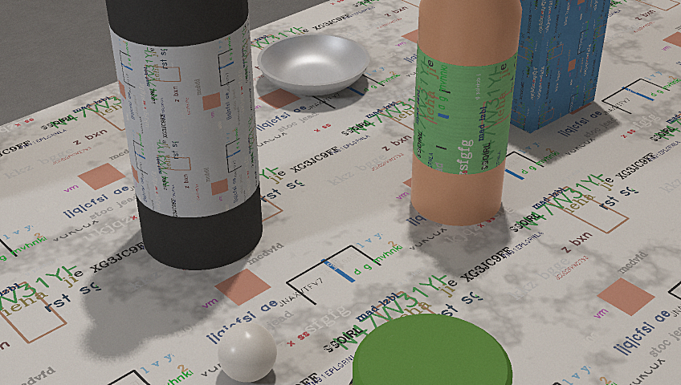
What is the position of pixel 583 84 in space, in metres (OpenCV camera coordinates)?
(0.183, -0.081, 0.735)

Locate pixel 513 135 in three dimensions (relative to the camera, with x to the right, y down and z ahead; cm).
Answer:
(12.7, -4.1, 71.5)

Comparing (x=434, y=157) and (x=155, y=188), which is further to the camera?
(x=434, y=157)

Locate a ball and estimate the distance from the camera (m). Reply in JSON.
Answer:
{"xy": [246, 352], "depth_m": 0.496}

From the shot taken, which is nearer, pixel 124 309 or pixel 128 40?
pixel 128 40

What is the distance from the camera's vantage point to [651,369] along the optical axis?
52.1cm

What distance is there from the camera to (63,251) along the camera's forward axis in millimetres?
607

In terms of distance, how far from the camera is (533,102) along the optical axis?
0.701 metres

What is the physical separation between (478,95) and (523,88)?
14.4 centimetres

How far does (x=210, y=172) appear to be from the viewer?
1.815 ft

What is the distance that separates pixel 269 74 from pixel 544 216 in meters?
0.244

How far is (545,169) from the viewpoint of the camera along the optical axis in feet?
2.226

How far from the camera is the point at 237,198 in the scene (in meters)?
0.574

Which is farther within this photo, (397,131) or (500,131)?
(397,131)

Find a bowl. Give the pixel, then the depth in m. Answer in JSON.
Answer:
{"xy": [313, 63], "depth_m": 0.800}

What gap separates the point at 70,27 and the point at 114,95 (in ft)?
5.528

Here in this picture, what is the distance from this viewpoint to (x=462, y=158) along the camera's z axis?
596 mm

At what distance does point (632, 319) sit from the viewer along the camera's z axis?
21.79 inches

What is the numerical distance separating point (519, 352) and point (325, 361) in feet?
0.347
